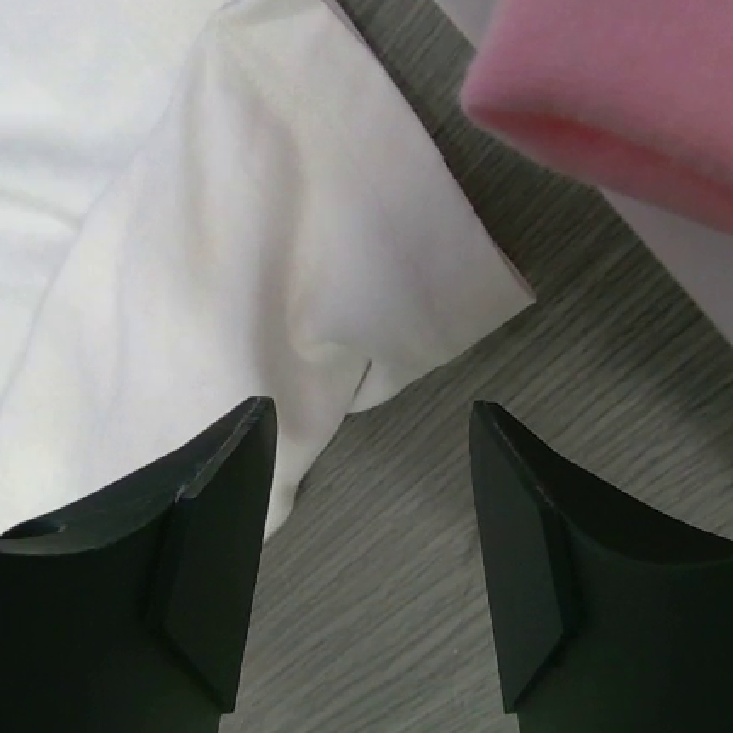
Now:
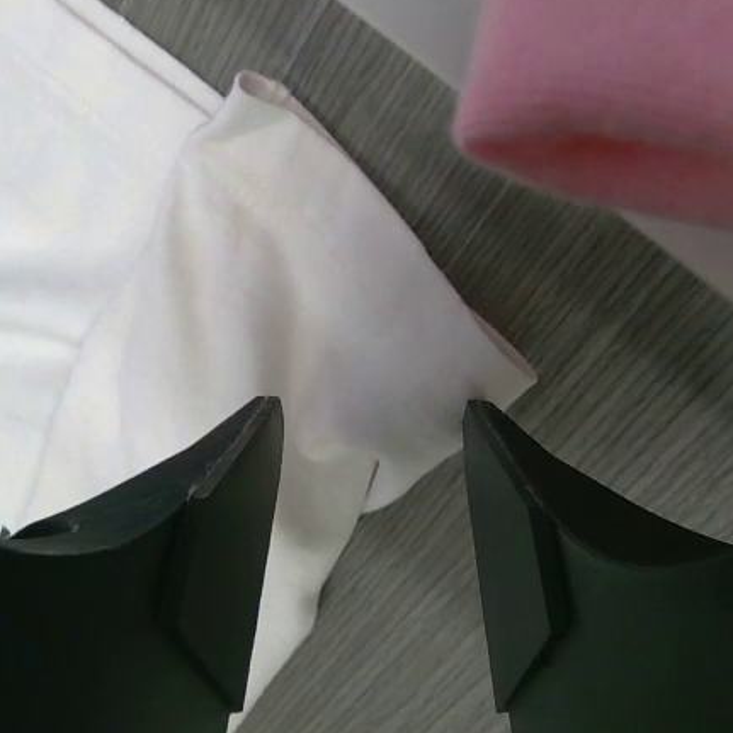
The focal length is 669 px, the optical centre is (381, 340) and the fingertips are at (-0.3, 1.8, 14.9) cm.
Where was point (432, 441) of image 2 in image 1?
[427, 349]
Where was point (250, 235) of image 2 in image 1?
[267, 125]
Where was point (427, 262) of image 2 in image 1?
[444, 173]
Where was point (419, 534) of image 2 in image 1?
[400, 439]
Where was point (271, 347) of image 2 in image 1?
[276, 241]
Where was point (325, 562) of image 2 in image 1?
[307, 455]
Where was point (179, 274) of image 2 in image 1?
[189, 159]
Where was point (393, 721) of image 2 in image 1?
[355, 611]
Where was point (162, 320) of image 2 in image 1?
[169, 203]
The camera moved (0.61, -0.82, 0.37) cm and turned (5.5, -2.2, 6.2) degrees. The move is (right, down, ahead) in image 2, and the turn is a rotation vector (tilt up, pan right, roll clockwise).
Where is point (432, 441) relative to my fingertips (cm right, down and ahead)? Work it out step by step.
Match in image 1: (427, 349)
Lens distortion: small
With the camera's turn undone = (427, 349) rotated by (-5.5, 2.2, -6.2) degrees = (457, 407)
Disparity in y = 407 − 441 = -34 px
Pixels from centre = 407 − 340 = 67 px
Depth = (focal length × move down − pixels from centre × move ahead) / disparity = (669 × (-0.82) − 67 × 0.37) / (-34) = (-548.58 − 24.79) / (-34) = -573.37 / (-34) = 16.9 cm
Right of the camera = (x − centre x) × depth / focal length = (432 − 381) × 16.9 / 669 = 1.3 cm
Down from the camera = (y − centre y) × depth / focal length = (441 − 340) × 16.9 / 669 = 2.6 cm
From the fingertips = (right, down, depth) − fingertips = (1.3, 2.6, 16.9) − (-0.3, 1.8, 14.9) = (1.6, 0.8, 2.0) cm
Between the fingers? no
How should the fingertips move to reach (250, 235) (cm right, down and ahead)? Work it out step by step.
Match in image 1: (267, 125)
Lens distortion: small
With the camera's turn undone = (267, 125) rotated by (-5.5, 2.2, -6.2) degrees = (277, 207)
Disparity in y = 207 − 235 = -28 px
Pixels from centre = 207 − 340 = -133 px
Depth = (focal length × move down − pixels from centre × move ahead) / disparity = (669 × (-0.82) − (-133) × 0.37) / (-28) = (-548.58 − (-49.21)) / (-28) = -499.37 / (-28) = 17.8 cm
Right of the camera = (x − centre x) × depth / focal length = (250 − 381) × 17.8 / 669 = -3.5 cm
Down from the camera = (y − centre y) × depth / focal length = (235 − 340) × 17.8 / 669 = -2.8 cm
From the fingertips = (right, down, depth) − fingertips = (-3.5, -2.8, 17.8) − (-0.3, 1.8, 14.9) = (-3.2, -4.6, 2.9) cm
Between the fingers? no
